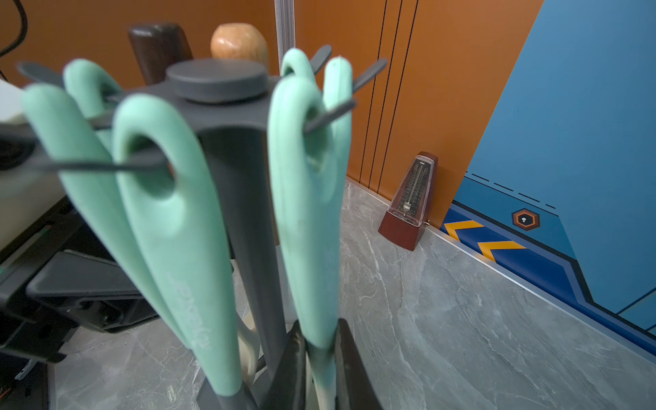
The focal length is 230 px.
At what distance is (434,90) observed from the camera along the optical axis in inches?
19.50

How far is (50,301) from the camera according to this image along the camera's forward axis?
11.1cm

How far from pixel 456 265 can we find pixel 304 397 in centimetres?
55.2

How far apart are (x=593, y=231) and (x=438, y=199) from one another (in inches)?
10.36

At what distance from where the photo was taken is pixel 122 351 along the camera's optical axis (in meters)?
0.372

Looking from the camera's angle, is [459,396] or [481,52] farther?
[481,52]

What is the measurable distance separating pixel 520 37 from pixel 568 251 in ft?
1.230

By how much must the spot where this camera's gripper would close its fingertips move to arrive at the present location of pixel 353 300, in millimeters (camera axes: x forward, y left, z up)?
(352, -62, -131)

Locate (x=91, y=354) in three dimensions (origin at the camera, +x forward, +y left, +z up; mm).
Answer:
(368, 367, -230)

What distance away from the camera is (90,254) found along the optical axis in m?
0.132

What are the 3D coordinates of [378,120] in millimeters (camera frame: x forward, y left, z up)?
(628, -157, 202)

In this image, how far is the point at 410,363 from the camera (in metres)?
0.369

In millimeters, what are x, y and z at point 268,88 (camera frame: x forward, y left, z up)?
(65, 15, 30)

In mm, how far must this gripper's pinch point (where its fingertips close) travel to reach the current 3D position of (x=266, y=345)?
45

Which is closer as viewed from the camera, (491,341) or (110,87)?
(110,87)

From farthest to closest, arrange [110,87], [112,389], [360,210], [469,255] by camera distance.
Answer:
[360,210] → [469,255] → [112,389] → [110,87]

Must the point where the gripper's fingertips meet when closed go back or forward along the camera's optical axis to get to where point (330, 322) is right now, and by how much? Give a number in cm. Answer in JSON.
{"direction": "back", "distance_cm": 1.9}

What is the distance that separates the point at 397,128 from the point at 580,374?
535mm

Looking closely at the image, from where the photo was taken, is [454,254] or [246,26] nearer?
[246,26]

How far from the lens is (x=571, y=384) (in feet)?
1.159

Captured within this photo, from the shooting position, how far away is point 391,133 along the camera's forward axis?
2.011 feet

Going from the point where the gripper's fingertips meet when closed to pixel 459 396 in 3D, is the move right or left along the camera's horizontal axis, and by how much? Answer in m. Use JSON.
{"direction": "right", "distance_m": 0.204}

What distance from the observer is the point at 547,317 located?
43.2 centimetres

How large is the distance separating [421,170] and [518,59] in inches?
8.75

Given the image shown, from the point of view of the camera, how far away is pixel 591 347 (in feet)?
1.294

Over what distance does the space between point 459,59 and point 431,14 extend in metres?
0.098

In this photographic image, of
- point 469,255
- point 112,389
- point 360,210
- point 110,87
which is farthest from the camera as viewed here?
point 360,210
